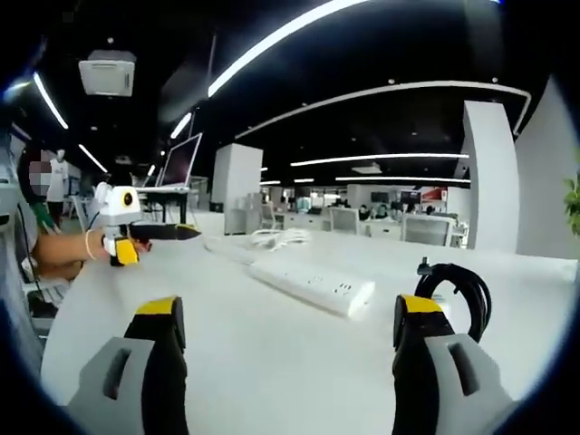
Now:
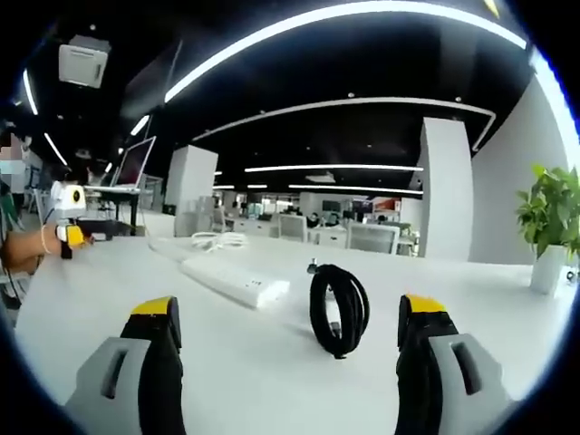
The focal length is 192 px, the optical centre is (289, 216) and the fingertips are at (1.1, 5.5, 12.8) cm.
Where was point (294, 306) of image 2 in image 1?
[383, 310]
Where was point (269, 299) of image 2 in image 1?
[359, 304]
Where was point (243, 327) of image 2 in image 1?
[323, 334]
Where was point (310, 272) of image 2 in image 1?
[420, 273]
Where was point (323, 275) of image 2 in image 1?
[439, 278]
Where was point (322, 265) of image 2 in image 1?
[435, 265]
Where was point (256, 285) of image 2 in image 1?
[346, 289]
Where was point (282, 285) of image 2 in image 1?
[368, 286]
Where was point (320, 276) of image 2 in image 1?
[432, 279]
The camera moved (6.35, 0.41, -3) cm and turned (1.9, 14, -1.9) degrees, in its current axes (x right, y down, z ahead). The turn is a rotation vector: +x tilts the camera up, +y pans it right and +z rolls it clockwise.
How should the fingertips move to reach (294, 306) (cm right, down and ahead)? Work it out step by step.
Match in image 1: (383, 310)
Lens distortion: too large to triangulate
Depth by eye ≈ 27.8 cm
Right of the camera ≈ 0.9 cm
Down from the camera ≈ 14.2 cm
From the fingertips = (right, down, depth) - fingertips = (0.9, 14.2, 27.8) - (1.1, 5.5, 12.8) = (-0.2, 8.7, 15.0) cm
Between the fingers? no
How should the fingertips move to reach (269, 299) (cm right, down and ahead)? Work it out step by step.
Match in image 1: (359, 304)
Lens distortion: too large to triangulate
Depth by eye ≈ 27.7 cm
Right of the camera ≈ -3.0 cm
Down from the camera ≈ 12.9 cm
From the fingertips = (right, down, depth) - fingertips = (-3.0, 12.9, 27.7) - (1.1, 5.5, 12.8) = (-4.1, 7.4, 14.9) cm
Between the fingers? no
